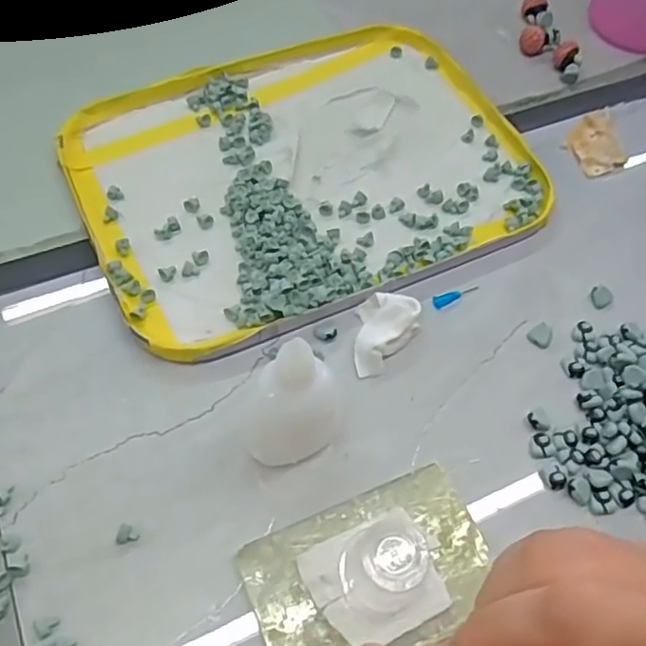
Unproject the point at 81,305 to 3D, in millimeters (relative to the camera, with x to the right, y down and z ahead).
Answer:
(-131, -10, 343)

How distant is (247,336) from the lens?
0.330m

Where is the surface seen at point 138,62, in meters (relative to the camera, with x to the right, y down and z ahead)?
(-0.181, -0.256, 0.621)

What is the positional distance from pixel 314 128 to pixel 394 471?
233mm

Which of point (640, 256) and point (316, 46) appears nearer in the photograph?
point (640, 256)

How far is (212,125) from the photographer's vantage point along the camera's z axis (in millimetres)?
416

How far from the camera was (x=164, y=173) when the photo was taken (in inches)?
15.60

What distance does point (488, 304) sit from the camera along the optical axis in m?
0.364

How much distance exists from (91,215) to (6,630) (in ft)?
0.723

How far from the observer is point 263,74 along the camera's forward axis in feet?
1.456

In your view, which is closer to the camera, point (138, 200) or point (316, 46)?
point (138, 200)

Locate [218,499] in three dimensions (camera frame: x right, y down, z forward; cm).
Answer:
(-4.8, 8.2, 29.4)

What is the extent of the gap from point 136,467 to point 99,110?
243 millimetres

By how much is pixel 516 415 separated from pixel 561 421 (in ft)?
0.074

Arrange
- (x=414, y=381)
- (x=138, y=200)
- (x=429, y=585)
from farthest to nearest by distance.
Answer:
(x=138, y=200) → (x=414, y=381) → (x=429, y=585)

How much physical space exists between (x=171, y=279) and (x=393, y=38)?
0.836 feet

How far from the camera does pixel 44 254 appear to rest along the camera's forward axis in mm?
362

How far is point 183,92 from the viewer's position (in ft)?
1.410

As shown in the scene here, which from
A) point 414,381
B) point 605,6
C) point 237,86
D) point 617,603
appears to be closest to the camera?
point 617,603

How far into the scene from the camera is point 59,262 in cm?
36.0

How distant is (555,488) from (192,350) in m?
0.191

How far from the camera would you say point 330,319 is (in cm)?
34.5
